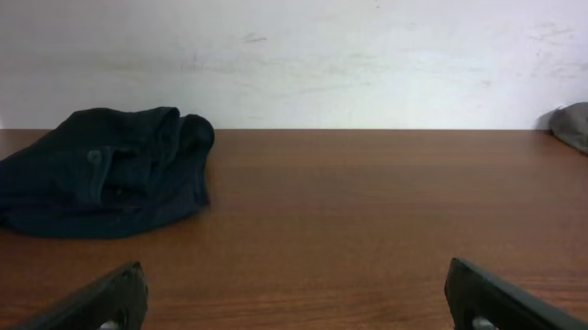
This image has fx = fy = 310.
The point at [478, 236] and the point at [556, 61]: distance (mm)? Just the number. 459
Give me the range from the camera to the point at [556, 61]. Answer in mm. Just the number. 584
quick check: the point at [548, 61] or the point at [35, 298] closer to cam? point at [35, 298]
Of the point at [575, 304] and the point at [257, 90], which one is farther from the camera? point at [257, 90]
